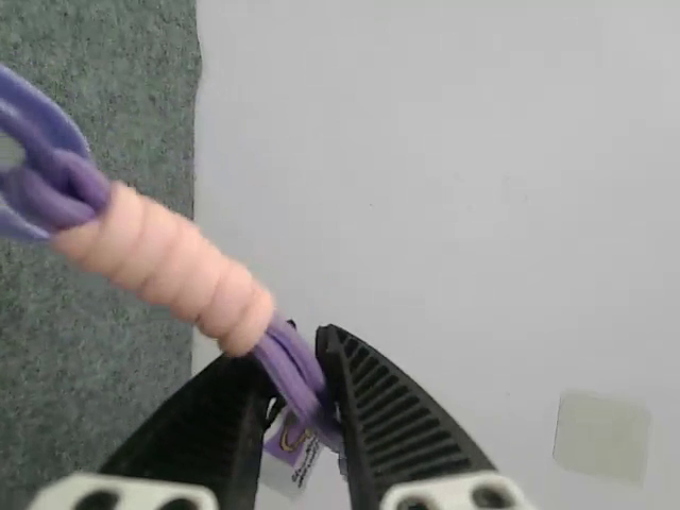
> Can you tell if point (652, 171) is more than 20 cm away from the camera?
yes
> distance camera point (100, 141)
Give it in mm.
Point (100, 141) sits about 370 mm away.
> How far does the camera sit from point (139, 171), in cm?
Depth: 40.6 cm.
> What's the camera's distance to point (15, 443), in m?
0.318 m or so.
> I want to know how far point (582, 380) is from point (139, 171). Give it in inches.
I get 15.4 in.
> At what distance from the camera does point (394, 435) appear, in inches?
Its depth is about 3.4 in.
